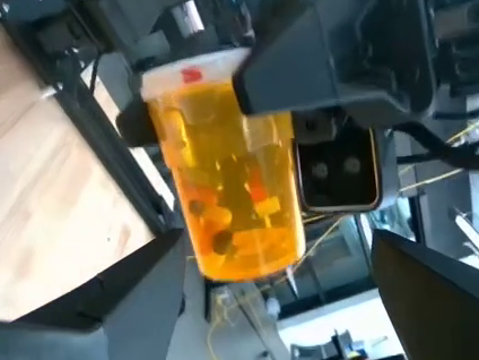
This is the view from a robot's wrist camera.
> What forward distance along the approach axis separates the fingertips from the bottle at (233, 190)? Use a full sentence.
The bottle at (233, 190) lies ahead of the gripper tips, along the gripper axis, by 10 mm.
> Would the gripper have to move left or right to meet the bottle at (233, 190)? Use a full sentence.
To bring the tool in line with the bottle at (233, 190), nudge it left.
